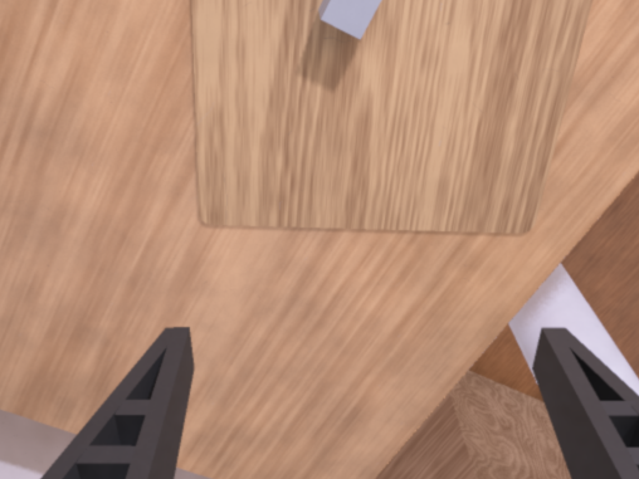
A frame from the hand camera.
**Question:** How far do you reckon the cube at (350,4) is from pixel (459,225)?
**Answer:** 17.0 cm

**Question:** How far do you reckon pixel (58,419) is from pixel (288,180)?
**Answer:** 27.5 cm

**Question:** How far do you reckon pixel (522,430) is from pixel (511,68)?
**Answer:** 126.3 cm

**Question:** How far do you reckon pixel (211,470) is from pixel (361,399)?
**Answer:** 14.4 cm

**Question:** I want to know how far pixel (58,419) is from the camera.
**Answer:** 52.1 cm

**Question:** Is the cube at (350,4) or pixel (211,470) the nearer one?
**Answer:** the cube at (350,4)

**Question:** Looking at this photo, what's the depth of pixel (288,180)?
**Answer:** 42.2 cm

